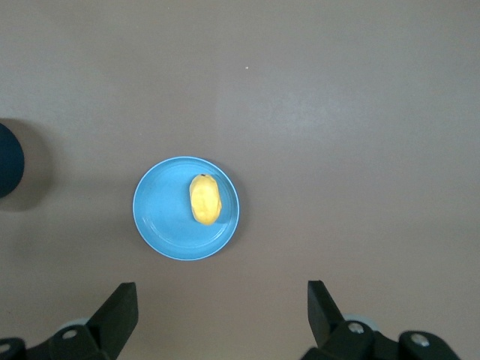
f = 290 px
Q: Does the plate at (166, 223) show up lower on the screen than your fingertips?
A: No.
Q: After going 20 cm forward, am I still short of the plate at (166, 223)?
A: Yes.
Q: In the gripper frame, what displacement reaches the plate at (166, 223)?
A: 13.2 cm left, 6.7 cm down, 39.3 cm forward.
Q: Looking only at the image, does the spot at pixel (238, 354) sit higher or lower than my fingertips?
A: Lower.
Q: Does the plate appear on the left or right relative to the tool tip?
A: Left.
